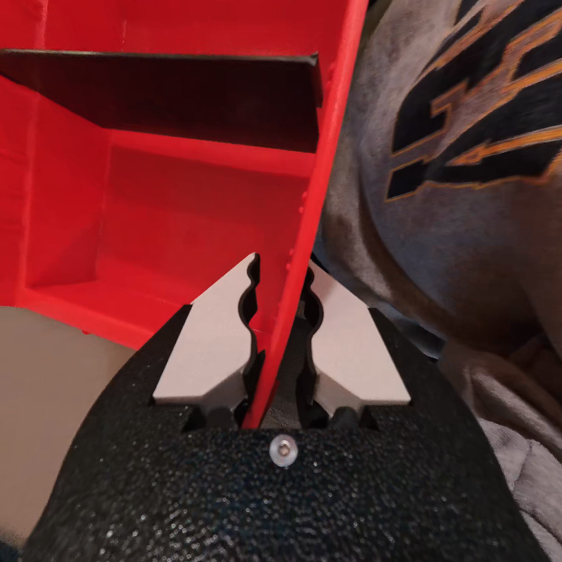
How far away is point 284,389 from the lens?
218 millimetres

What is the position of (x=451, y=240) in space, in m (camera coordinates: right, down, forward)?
(0.132, -0.032, 0.188)

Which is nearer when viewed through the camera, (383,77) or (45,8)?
(45,8)

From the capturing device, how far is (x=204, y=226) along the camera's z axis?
191 millimetres

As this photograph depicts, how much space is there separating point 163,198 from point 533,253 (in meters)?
0.254

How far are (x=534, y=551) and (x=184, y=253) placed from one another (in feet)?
0.689

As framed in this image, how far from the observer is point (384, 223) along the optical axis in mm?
248

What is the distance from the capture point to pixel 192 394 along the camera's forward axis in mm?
63

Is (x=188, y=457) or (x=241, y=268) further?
(x=241, y=268)

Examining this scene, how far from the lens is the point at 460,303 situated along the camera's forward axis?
227 millimetres

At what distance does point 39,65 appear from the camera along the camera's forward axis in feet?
0.402

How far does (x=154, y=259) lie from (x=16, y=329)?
20.4cm

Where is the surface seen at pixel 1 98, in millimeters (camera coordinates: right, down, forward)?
(-168, -109, 145)

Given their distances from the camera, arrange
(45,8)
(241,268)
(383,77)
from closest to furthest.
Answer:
(241,268)
(45,8)
(383,77)

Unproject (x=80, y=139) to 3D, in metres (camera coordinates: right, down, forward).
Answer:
(-0.154, -0.108, 0.185)

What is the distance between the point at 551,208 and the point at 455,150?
6.8 centimetres

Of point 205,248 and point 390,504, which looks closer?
point 390,504

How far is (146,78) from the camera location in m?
0.115

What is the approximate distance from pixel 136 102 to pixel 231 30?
9.6 centimetres

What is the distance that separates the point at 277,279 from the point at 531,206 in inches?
5.94

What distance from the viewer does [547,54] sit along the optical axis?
112 mm

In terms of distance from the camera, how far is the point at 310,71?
89 millimetres

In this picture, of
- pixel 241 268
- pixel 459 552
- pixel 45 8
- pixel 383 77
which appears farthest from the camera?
pixel 383 77
